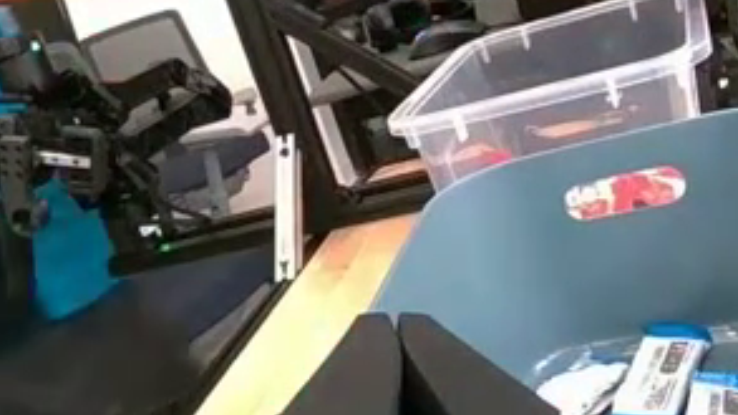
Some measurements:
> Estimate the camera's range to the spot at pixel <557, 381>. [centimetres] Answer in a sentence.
The distance from the camera to the spot at pixel <557, 381> is 42.5 centimetres.
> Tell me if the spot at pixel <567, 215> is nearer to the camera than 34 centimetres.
no
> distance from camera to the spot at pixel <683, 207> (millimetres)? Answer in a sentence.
The distance from the camera to the spot at pixel <683, 207> is 431 millimetres.
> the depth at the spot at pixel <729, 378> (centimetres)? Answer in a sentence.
From the viewpoint of this photo, the spot at pixel <729, 378> is 39.1 centimetres away.
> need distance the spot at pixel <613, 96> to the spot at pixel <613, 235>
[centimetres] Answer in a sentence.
Between the spot at pixel <613, 96> and the spot at pixel <613, 235>, the distance is 7.4 centimetres.
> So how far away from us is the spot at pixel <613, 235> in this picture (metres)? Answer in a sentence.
Looking through the camera, the spot at pixel <613, 235> is about 0.447 metres away.
